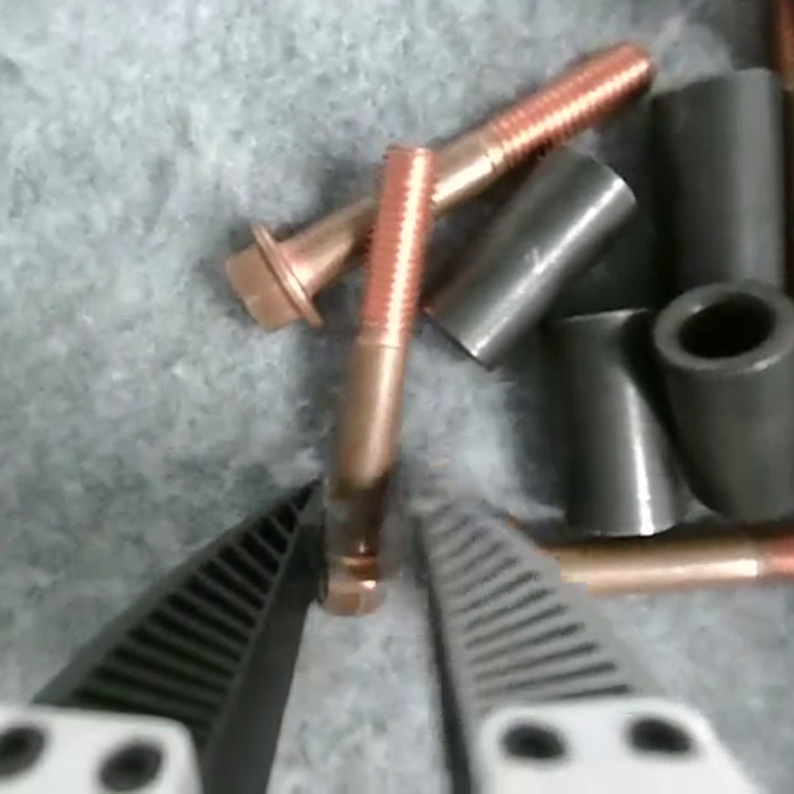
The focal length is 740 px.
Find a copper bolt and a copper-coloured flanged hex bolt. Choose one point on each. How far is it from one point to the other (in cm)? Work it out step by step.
Copper bolt: at (755, 553), depth ≈ 11.7 cm
Copper-coloured flanged hex bolt: at (369, 422), depth ≈ 11.7 cm
Gap across the image ≈ 6.3 cm
Depth gap = 11.7 − 11.7 = 0.0 cm
Total distance = √(gap across the image² + depth gap²) = √(6.3² + 0.0²) = 6.3 cm
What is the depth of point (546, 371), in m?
0.127
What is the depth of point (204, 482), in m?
0.135
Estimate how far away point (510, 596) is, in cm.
8.9
